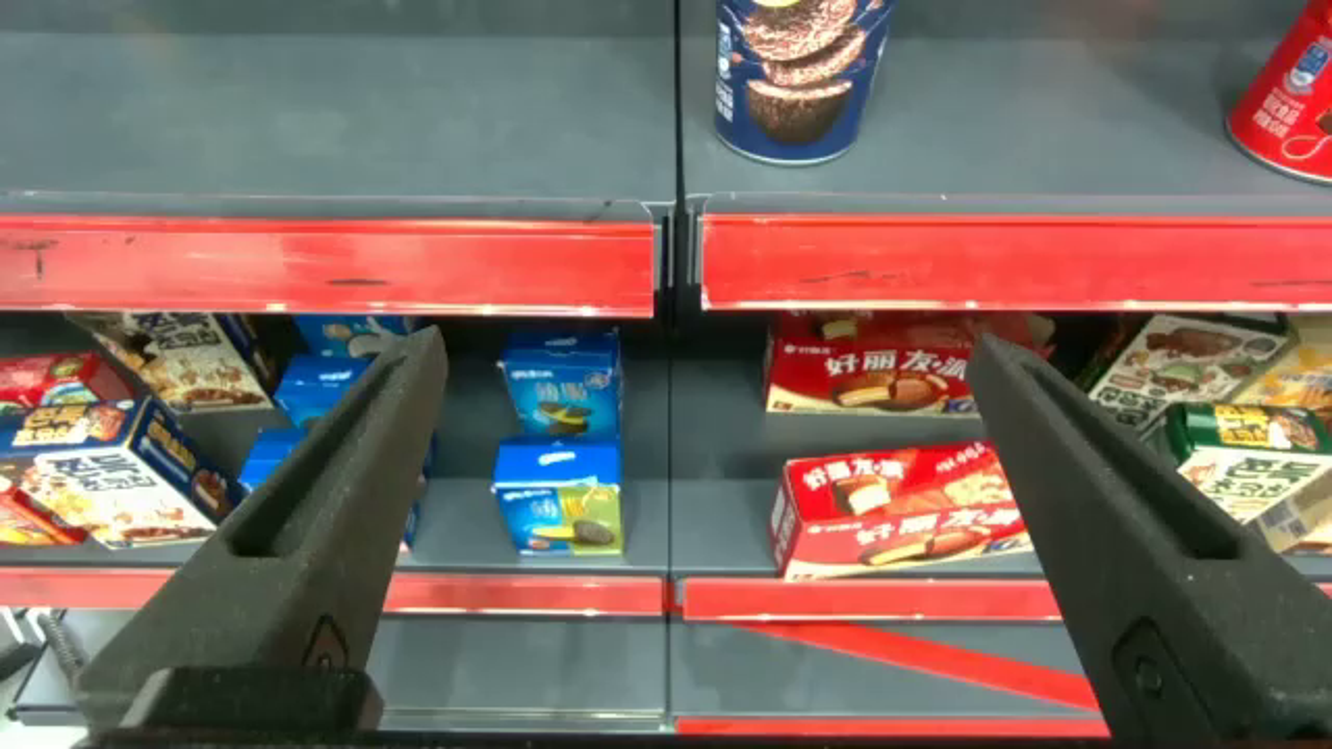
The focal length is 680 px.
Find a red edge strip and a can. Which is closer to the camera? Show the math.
Red edge strip: at (927, 261), depth: about 27.3 cm
Can: at (798, 44), depth: about 24.5 cm
Comparison: 24.5 < 27.3
Closer to the camera: can
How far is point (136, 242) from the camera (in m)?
0.279
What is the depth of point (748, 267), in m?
0.276
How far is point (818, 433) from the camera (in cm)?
64.2
